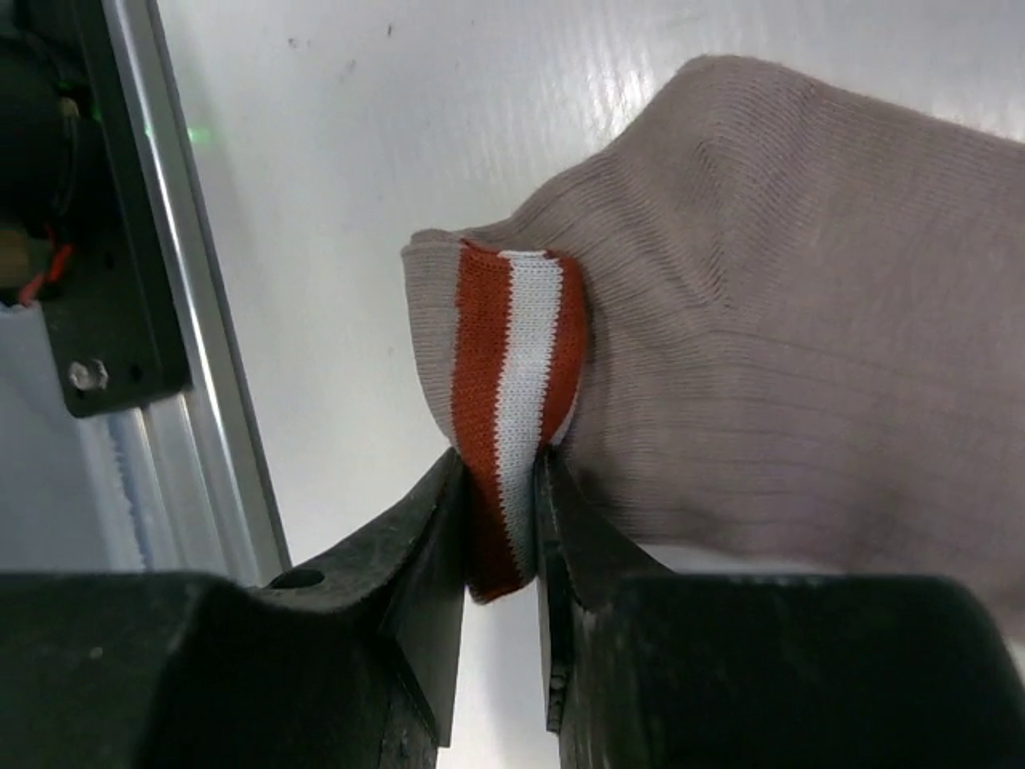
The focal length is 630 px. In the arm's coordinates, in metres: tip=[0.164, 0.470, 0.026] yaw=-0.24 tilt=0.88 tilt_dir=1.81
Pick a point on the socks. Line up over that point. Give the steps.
Socks: pixel (801, 319)
Going straight down, the gripper lands at: (528, 449)
Error right in the image: about 0.062 m
Error up in the image: about 0.033 m
Image right, in the arm's axes = (cos(yaw), sin(yaw)) = (cos(-0.24), sin(-0.24)) = (0.971, -0.238)
Image up, in the arm's axes = (-sin(yaw), cos(yaw)) = (0.238, 0.971)
Move = error right * image right + error up * image up = 0.062 * (0.971, -0.238) + 0.033 * (0.238, 0.971) = (0.068, 0.017) m
Goal = tip + move = (0.164, 0.470) + (0.068, 0.017) = (0.232, 0.487) m
Length of the move = sqrt(0.068^2 + 0.017^2) = 0.070 m
Lined up before moving (within 0.02 m)? 0.070 >= 0.02, so no
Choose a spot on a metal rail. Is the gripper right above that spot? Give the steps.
Metal rail: pixel (192, 319)
Going straight down, the gripper lands at: (528, 449)
Error right in the image: about -0.130 m
Error up in the image: about 0.031 m
Image right, in the arm's axes = (cos(yaw), sin(yaw)) = (cos(-0.24), sin(-0.24)) = (0.971, -0.238)
Image up, in the arm's axes = (-sin(yaw), cos(yaw)) = (0.238, 0.971)
Move = error right * image right + error up * image up = -0.130 * (0.971, -0.238) + 0.031 * (0.238, 0.971) = (-0.119, 0.061) m
Goal = tip + move = (0.164, 0.470) + (-0.119, 0.061) = (0.045, 0.531) m
Length of the move = sqrt((-0.119)^2 + 0.061^2) = 0.134 m
Lined up (within 0.02 m)? 0.134 >= 0.02, so no
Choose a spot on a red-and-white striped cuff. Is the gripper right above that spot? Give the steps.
Red-and-white striped cuff: pixel (514, 401)
Going straight down, the gripper lands at: (528, 449)
Error right in the image: about 0.011 m (measured parallel to the ground, though from here the point appears left of the landing spot)
Error up in the image: about 0.016 m
Image right, in the arm's axes = (cos(yaw), sin(yaw)) = (cos(-0.24), sin(-0.24)) = (0.971, -0.238)
Image up, in the arm's axes = (-sin(yaw), cos(yaw)) = (0.238, 0.971)
Move = error right * image right + error up * image up = 0.011 * (0.971, -0.238) + 0.016 * (0.238, 0.971) = (0.014, 0.013) m
Goal = tip + move = (0.164, 0.470) + (0.014, 0.013) = (0.178, 0.483) m
Length of the move = sqrt(0.014^2 + 0.013^2) = 0.019 m
Lined up (within 0.02 m)? 0.019 < 0.02, so yes
